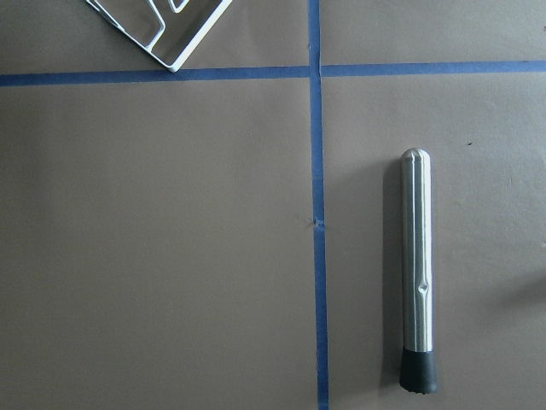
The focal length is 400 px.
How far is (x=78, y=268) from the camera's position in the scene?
13.81 inches

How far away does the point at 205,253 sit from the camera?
35.3cm

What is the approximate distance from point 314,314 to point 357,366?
62mm

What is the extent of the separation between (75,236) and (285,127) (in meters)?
0.208

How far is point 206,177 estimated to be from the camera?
1.147ft

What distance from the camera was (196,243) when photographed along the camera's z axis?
13.86 inches

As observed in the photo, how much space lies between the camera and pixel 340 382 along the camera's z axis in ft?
1.185

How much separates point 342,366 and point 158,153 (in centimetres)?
25.2

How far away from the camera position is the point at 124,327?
35.4cm

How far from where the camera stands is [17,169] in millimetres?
345

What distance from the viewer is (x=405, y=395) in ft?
1.191

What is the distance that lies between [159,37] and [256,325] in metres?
0.266

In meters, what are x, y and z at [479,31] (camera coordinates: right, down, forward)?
(0.181, -0.155, 0.348)

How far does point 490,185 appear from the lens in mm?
355

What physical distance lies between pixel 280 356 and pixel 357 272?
10.3 centimetres

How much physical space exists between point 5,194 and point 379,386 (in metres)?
0.375

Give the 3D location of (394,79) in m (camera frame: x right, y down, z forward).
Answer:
(0.106, -0.112, 0.349)

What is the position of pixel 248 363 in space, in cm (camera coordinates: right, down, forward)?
(-2.2, 14.1, 35.8)
